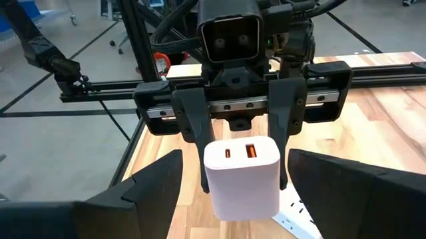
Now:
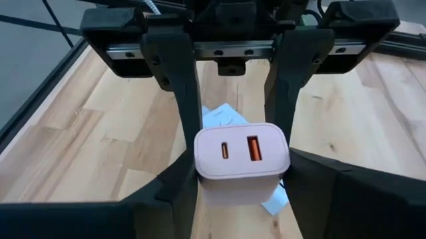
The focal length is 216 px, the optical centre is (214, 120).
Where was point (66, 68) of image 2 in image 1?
[131, 155]
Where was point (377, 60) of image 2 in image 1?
[377, 95]
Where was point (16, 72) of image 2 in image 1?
[72, 156]
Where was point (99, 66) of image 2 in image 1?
[153, 149]
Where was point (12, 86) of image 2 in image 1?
[70, 169]
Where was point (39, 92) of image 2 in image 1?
[116, 178]
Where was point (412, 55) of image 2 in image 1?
[409, 83]
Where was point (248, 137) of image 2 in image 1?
moved
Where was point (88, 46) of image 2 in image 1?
[142, 135]
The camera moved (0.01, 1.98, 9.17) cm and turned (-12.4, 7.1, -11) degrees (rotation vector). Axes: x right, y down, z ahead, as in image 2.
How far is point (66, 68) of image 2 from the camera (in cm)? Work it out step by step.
In image 1: (131, 155)
Lens distortion: small
Corrected for the turn = (131, 155) rotated by (12.4, -7.1, 11) degrees = (98, 89)
Disparity in x = 98 - 66 = 32 px
Pixels from centre = 98 - 214 = -116 px
Depth = (focal length * move right - pixels from centre * move ahead) / disparity = (216 * 0.01 - (-116) * 9.17) / 32 = (2.16 - (-1063.72)) / 32 = 1065.88 / 32 = 33.3 cm
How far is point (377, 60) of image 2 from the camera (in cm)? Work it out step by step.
In image 1: (377, 95)
Lens distortion: small
Corrected for the turn = (377, 95) rotated by (12.4, -7.1, 11) degrees = (349, 78)
Disparity in x = 349 - 377 = -28 px
Pixels from centre = 349 - 214 = 135 px
Depth = (focal length * move right - pixels from centre * move ahead) / disparity = (216 * 0.01 - 135 * 9.17) / (-28) = (2.16 - 1237.95) / (-28) = -1235.79 / (-28) = 44.1 cm
